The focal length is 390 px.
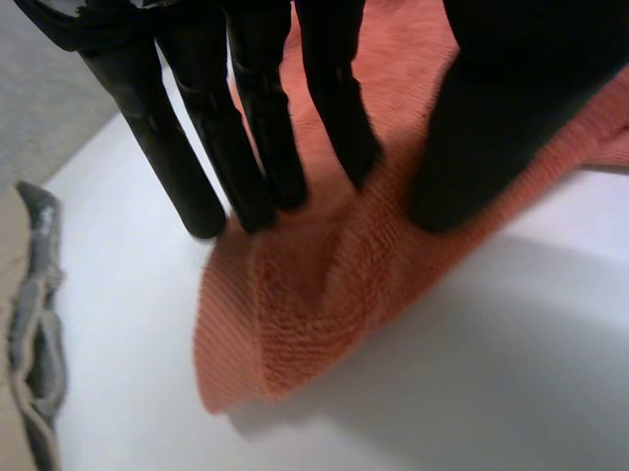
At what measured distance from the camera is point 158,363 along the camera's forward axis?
0.17 meters

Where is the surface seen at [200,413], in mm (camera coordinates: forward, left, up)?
(143, 43, -65)

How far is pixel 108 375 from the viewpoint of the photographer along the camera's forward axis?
18.3 centimetres

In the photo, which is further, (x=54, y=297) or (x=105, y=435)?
(x=54, y=297)

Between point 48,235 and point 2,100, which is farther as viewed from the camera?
point 2,100

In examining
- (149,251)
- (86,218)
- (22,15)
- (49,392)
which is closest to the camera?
(49,392)

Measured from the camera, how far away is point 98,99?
22.58 inches

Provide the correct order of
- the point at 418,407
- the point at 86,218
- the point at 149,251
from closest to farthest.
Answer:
1. the point at 418,407
2. the point at 149,251
3. the point at 86,218

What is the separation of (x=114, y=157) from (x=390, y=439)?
422mm

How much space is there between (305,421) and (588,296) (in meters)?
0.09

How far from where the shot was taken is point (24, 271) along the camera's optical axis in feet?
0.93

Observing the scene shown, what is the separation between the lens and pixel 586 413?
88mm

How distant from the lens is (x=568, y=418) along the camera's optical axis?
8.9cm

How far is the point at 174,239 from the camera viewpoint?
23.4 centimetres

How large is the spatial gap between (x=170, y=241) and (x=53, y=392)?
0.10 m

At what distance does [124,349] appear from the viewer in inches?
7.46

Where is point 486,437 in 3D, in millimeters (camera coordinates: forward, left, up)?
(94, -42, -49)

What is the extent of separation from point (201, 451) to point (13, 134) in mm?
580

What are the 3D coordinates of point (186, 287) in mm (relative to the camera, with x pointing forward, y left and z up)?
(197, 66, -25)

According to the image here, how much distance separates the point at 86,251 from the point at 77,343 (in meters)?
0.10

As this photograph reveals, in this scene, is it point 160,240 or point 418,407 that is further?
point 160,240

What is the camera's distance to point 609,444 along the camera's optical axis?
8.3cm

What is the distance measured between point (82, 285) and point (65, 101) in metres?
0.42
